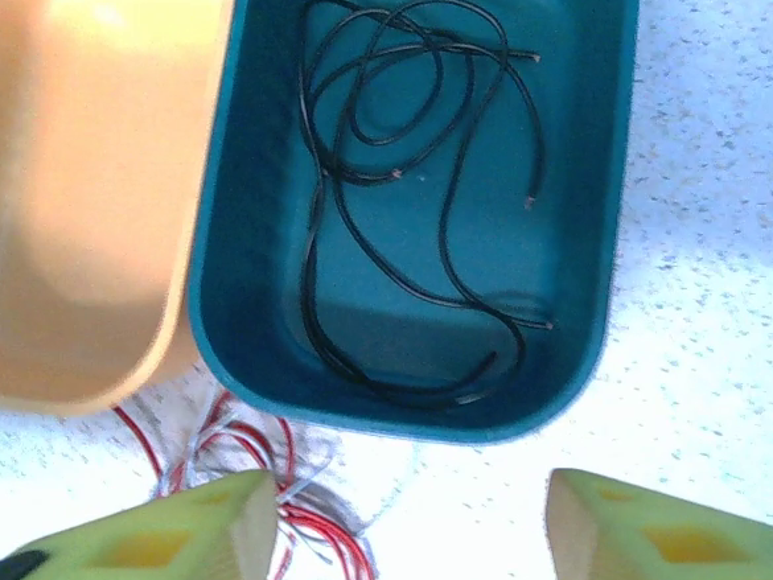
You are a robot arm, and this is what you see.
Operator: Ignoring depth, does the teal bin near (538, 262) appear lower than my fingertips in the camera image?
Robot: No
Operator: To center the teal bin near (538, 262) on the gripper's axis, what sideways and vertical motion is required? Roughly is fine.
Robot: Right 6 cm, down 2 cm
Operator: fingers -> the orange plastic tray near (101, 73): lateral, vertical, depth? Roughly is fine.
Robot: Left 17 cm, up 6 cm, forward 25 cm
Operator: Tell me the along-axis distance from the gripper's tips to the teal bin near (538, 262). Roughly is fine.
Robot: 17 cm
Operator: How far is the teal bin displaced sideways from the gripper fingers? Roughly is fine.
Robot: Right 6 cm
